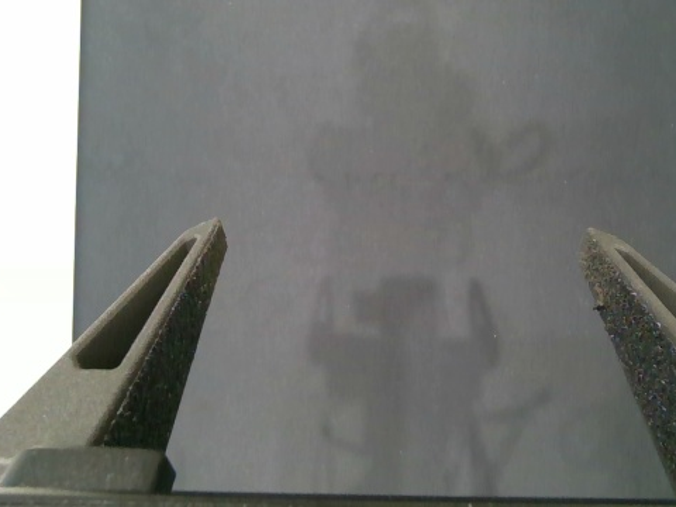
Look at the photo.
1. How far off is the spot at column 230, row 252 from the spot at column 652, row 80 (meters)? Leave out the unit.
0.336
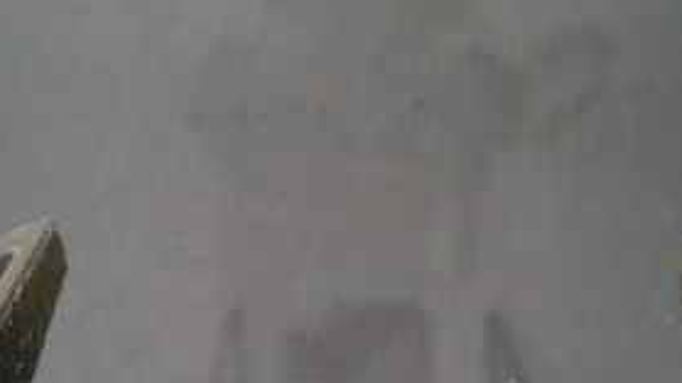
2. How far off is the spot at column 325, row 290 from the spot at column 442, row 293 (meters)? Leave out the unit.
0.049
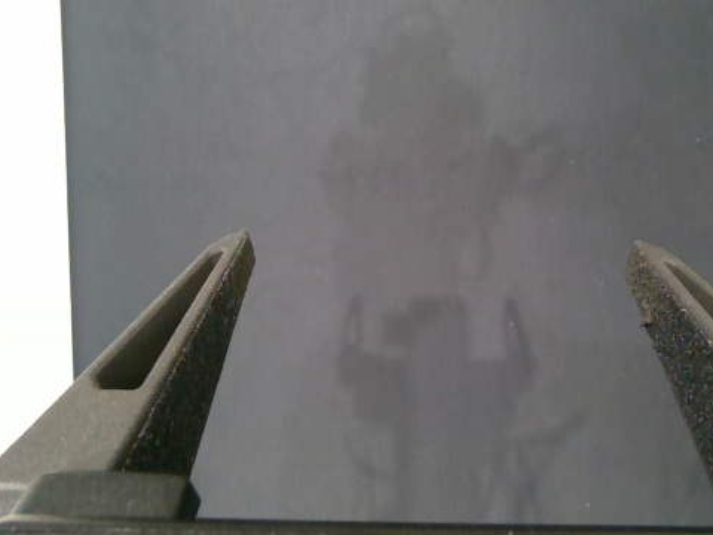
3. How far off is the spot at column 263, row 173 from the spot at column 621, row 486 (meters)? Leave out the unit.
0.336
